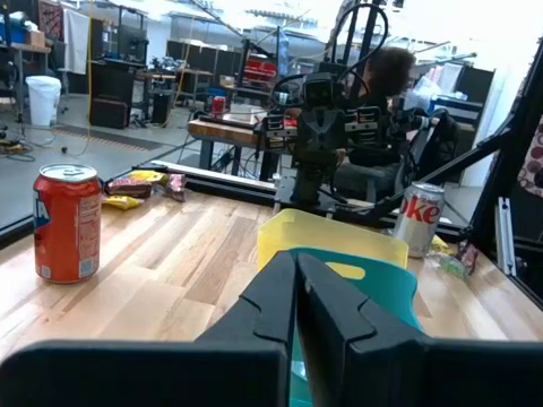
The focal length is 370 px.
Prompt: How long is the white bin, as best you can tell? Reply in plain English.
Response: Looks like 0.63 m.

Prompt: Tell me how far into the scene the white bin sits, measured from the camera. Reply in plain English.
Response: Approximately 4.62 m.

